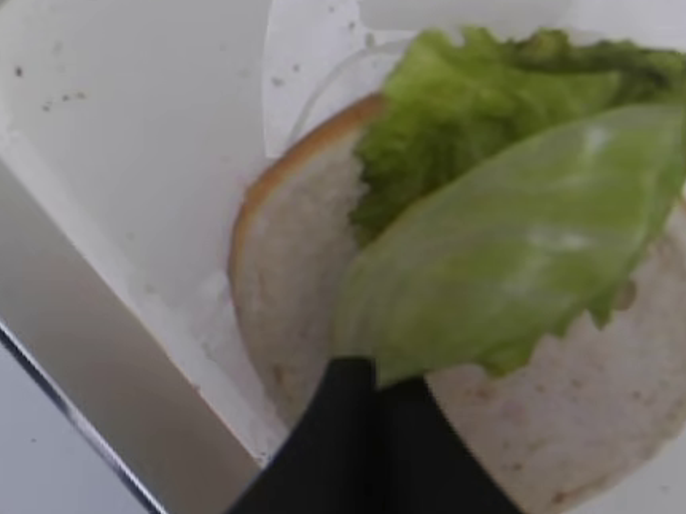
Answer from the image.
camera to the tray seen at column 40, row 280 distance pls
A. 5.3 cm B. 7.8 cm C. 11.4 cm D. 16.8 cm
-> D. 16.8 cm
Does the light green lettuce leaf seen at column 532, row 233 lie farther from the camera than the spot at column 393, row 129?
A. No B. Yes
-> A. No
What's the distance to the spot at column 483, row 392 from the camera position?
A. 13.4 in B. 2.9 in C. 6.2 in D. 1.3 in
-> C. 6.2 in
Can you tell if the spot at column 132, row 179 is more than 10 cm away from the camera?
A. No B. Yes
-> B. Yes
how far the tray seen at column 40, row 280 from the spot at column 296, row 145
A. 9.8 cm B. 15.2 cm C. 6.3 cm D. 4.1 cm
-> C. 6.3 cm
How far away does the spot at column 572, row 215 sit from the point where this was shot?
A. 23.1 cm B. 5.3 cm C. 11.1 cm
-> C. 11.1 cm
